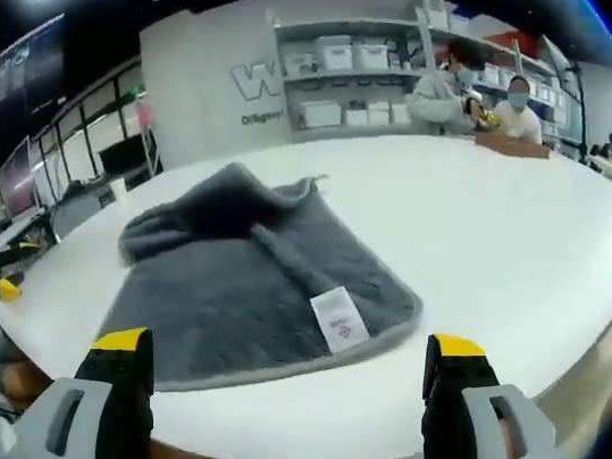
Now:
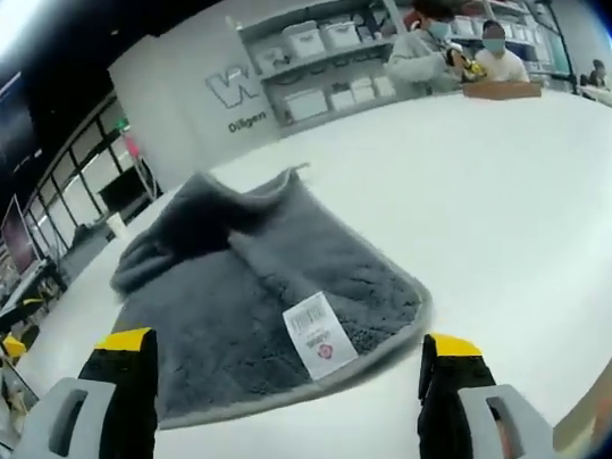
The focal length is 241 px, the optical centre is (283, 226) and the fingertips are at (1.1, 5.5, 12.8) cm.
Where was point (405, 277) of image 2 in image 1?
[404, 287]
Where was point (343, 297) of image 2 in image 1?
[357, 294]
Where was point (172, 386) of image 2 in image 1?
[195, 352]
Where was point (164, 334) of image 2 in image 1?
[183, 306]
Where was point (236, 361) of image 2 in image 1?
[261, 334]
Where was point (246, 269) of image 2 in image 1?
[271, 259]
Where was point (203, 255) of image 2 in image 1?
[223, 238]
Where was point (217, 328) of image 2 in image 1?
[241, 305]
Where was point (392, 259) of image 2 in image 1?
[394, 273]
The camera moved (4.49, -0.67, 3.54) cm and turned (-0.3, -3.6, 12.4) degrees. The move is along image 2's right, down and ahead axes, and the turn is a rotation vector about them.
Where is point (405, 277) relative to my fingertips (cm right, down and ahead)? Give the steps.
Same point in image 1: (404, 287)
Lens distortion: too large to triangulate
Depth ≈ 14.8 cm
Right of the camera ≈ 8.4 cm
Down from the camera ≈ 3.5 cm
Offset = (right, down, depth) − fingertips = (8.4, 3.5, 14.8) − (1.1, 5.5, 12.8) = (7.3, -2.0, 2.0) cm
Would closing now pinch that exact spot? no
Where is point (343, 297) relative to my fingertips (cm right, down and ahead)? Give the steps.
Same point in image 1: (357, 294)
Lens distortion: too large to triangulate
Depth ≈ 14.9 cm
Right of the camera ≈ 3.9 cm
Down from the camera ≈ 4.6 cm
Offset = (right, down, depth) − fingertips = (3.9, 4.6, 14.9) − (1.1, 5.5, 12.8) = (2.8, -0.9, 2.1) cm
Would closing now pinch that exact spot? no
